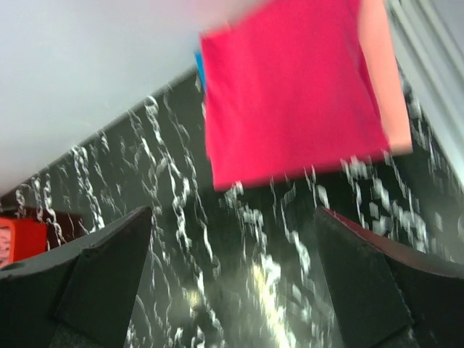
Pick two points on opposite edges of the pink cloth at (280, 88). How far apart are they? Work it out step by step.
Real span ≈ 20.1 cm
Opposite edges: (205, 104), (367, 71)
Apparent span = √((367 - 205)² + (104 - 71)²) = 165 px
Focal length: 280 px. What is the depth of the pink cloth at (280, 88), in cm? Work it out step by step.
Distance from the camera = focal length · real span / apparent span = 280 · 20.1 / 165 = 34.1 cm
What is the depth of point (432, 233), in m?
0.333
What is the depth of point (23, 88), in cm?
39.9
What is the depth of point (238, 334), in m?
0.433
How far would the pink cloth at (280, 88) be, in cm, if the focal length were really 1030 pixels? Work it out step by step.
Distance from the camera = focal length · real span / apparent span = 1030 · 20.1 / 165 = 125.5 cm
